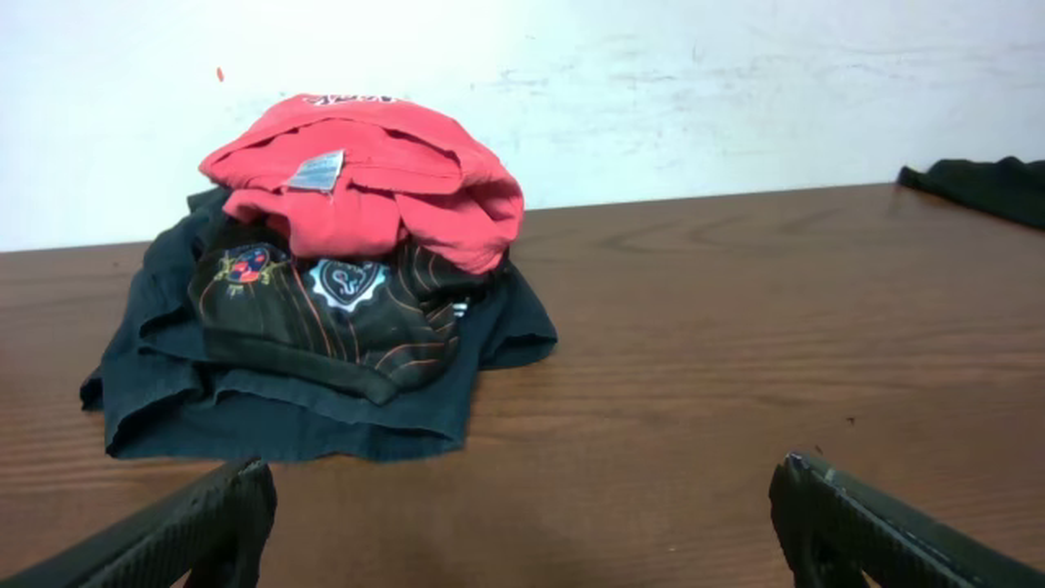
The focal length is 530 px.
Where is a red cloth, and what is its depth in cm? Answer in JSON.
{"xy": [426, 185], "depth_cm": 33.7}
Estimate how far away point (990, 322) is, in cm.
41.1
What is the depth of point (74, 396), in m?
0.367
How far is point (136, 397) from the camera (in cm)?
30.1
